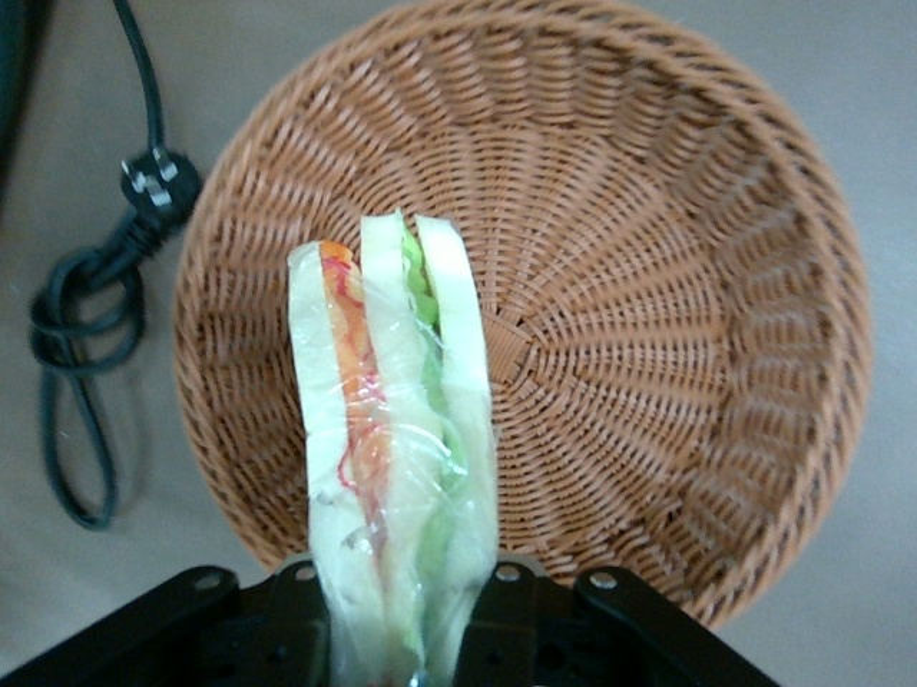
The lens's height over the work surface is 284 millimeters.
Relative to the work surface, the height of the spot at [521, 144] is 16 millimeters.
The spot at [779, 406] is 38 millimeters above the work surface.
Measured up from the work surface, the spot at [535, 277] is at 17 millimeters.
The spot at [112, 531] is 0 millimeters above the work surface.
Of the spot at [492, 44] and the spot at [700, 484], the spot at [492, 44] is higher.
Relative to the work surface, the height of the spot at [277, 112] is 57 millimeters.
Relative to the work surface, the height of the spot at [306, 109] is 49 millimeters.
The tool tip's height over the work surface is 131 millimeters.
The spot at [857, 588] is 0 millimeters above the work surface.
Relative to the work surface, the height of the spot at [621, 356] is 17 millimeters.
